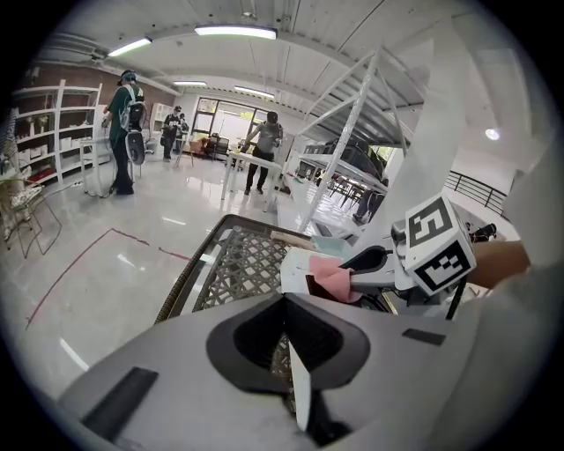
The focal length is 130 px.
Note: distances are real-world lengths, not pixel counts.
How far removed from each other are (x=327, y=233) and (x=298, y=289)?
1548mm

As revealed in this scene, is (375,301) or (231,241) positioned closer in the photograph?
(375,301)

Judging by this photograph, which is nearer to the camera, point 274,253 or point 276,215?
point 274,253

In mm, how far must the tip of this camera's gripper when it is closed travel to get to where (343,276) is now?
121

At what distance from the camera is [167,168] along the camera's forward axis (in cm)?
235.7

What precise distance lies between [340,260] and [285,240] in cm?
18.2

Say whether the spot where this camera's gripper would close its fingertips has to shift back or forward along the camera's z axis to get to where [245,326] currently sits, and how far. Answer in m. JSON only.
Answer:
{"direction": "back", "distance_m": 0.052}

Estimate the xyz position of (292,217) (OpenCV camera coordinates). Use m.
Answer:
(0.146, -0.138, 1.997)

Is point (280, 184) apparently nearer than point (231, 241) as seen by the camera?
No

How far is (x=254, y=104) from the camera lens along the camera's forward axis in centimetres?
358.9

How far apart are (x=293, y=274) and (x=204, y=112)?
612.7 centimetres

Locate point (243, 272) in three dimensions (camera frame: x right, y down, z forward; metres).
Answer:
(-0.098, 0.118, 0.319)

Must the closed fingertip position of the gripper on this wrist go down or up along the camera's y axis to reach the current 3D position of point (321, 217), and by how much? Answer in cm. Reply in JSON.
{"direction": "up", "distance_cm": 12.3}

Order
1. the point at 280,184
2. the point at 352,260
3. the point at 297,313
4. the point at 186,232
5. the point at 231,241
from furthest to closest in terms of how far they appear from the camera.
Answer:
1. the point at 280,184
2. the point at 186,232
3. the point at 231,241
4. the point at 352,260
5. the point at 297,313

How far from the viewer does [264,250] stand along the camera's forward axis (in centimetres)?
42.2

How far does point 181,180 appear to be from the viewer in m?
2.137

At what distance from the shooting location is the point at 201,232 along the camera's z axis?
1274 mm

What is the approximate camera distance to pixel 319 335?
61 mm

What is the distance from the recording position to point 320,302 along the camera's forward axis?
8.3cm

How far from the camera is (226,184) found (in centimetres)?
193.8

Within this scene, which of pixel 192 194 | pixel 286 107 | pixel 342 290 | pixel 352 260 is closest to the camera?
pixel 342 290

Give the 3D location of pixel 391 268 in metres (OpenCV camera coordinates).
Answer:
(0.146, 0.056, 0.144)

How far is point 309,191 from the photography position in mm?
1678

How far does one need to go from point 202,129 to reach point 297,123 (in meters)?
3.494

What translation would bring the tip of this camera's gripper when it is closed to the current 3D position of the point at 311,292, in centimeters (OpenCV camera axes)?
(4.3, 6.3, 10.9)

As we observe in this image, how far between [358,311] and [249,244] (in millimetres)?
385

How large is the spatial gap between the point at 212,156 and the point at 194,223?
394.9 centimetres
